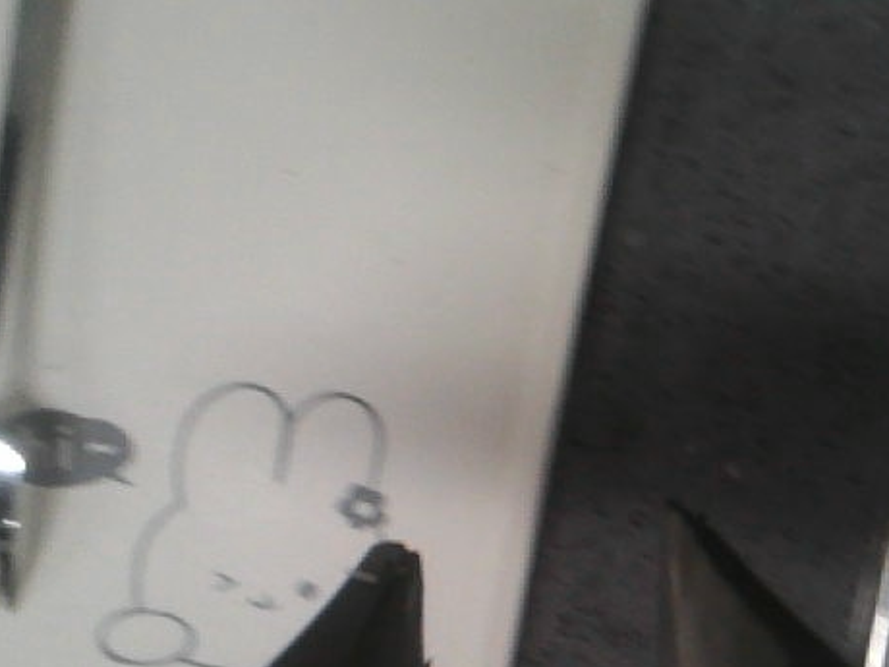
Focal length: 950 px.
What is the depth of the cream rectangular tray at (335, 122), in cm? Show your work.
True size ≈ 12.8 cm
Edge pixels: (12, 302), (553, 413)
Size in the image = √((553 - 12)² + (413 - 302)²) = 552 px
Depth = focal length × true size / size in the image = 950 × 12.8 / 552 = 22.0 cm
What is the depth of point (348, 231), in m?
0.227
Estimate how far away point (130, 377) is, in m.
0.225
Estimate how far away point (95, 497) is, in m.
0.225
